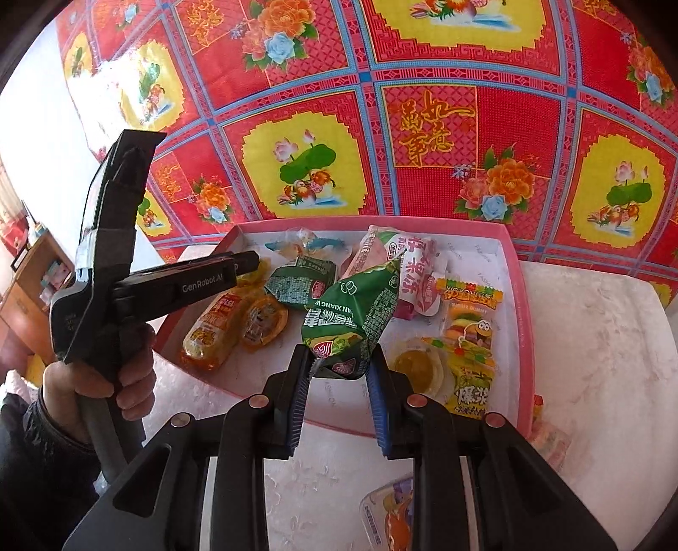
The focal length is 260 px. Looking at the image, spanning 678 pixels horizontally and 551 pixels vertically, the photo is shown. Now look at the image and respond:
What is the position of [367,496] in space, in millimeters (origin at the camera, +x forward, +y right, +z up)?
(105, 15, -114)

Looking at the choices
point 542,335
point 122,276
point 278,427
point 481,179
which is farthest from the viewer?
point 481,179

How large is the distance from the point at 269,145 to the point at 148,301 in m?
0.17

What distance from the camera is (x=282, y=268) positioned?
0.681 ft

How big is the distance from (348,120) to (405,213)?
0.09m

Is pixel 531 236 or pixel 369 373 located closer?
pixel 369 373

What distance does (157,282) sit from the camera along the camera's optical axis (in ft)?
0.34

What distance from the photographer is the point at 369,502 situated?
99 mm

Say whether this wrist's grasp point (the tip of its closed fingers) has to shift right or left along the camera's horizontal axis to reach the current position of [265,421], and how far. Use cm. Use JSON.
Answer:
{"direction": "left", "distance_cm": 2.4}

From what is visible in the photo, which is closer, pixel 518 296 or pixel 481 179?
pixel 518 296

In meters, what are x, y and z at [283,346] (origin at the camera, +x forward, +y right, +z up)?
(0.194, -0.044, -0.048)

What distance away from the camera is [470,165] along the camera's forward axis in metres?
0.16

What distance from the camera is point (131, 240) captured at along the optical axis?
102 millimetres

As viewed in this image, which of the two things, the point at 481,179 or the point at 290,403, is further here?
the point at 481,179

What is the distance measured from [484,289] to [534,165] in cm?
10.5

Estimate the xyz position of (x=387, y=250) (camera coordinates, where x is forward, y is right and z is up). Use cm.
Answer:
(19.6, 3.7, 2.6)

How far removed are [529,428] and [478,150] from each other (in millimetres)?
180

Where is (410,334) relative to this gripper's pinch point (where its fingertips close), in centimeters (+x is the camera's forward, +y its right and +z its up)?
(4.9, 4.9, 0.1)

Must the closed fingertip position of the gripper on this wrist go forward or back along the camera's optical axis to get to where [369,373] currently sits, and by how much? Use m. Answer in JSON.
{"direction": "back", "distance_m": 0.029}

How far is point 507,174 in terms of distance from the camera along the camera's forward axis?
0.16m

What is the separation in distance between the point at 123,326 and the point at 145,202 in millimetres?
320

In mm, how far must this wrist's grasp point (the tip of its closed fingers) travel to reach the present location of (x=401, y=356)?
45

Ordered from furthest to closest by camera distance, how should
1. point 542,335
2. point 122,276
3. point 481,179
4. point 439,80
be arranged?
1. point 481,179
2. point 542,335
3. point 439,80
4. point 122,276

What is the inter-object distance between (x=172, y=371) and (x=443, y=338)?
0.770ft

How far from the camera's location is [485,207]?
18.5cm

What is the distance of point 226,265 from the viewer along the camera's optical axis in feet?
0.48

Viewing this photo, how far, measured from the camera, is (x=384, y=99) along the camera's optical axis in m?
0.15
